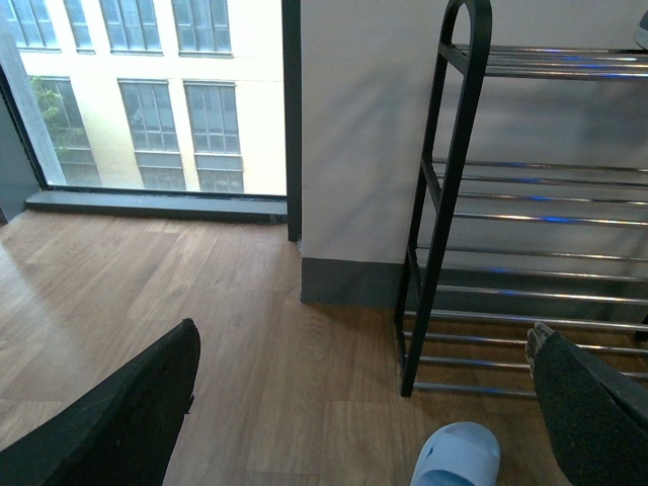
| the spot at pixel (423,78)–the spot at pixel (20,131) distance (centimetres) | 118.9 |
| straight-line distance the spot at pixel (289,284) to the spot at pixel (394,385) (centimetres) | 33.8 |
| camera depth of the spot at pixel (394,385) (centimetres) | 68.1 |
